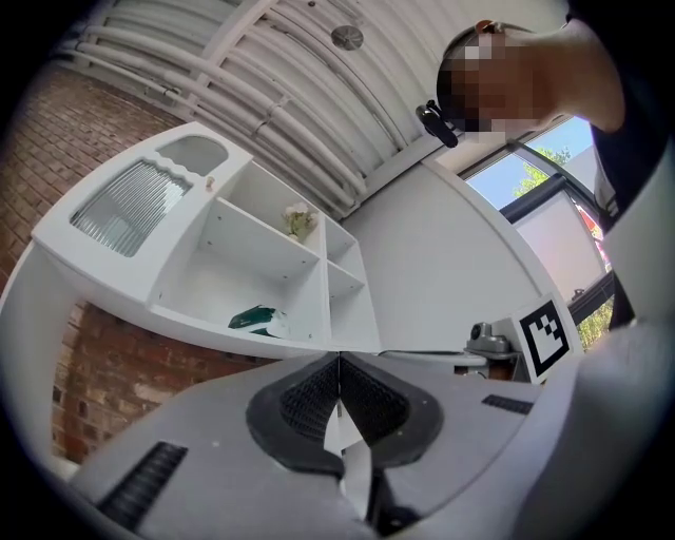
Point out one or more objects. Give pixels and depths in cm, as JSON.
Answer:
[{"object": "small pale plant", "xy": [300, 218], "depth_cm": 67.7}, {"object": "white shelf", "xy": [211, 284], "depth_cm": 45.9}]

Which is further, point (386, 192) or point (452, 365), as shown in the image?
point (386, 192)

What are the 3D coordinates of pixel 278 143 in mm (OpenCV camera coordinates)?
(-440, -946, 971)

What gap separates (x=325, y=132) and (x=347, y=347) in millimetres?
1780

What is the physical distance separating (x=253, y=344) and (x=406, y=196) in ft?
5.046

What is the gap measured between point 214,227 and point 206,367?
0.459m

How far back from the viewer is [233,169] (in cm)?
42.5

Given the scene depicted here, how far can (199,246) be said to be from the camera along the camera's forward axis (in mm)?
463

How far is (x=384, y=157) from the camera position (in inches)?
60.34

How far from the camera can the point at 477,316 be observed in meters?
0.639

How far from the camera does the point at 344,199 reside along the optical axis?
56.14 inches

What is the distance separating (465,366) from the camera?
9.7cm

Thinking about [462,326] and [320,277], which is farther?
[462,326]

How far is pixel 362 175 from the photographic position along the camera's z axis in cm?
168.0

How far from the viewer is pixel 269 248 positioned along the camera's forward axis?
527 millimetres

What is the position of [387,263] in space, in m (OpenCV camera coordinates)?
(0.380, -0.051, 1.179)

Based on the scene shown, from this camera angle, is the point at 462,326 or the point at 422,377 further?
the point at 462,326

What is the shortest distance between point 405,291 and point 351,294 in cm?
40.5
